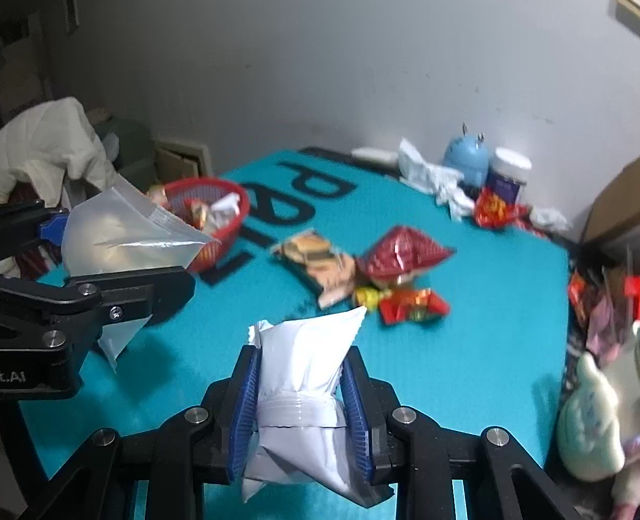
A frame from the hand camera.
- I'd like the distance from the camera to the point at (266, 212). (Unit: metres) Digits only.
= 0.450
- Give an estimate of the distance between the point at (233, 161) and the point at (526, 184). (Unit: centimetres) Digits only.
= 80.3
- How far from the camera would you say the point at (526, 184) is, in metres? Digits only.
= 0.435
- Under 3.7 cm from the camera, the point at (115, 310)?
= nope
